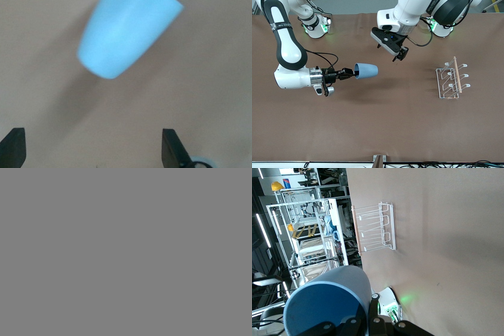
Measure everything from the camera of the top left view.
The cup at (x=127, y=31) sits nineteen centimetres from the gripper's fingertips.
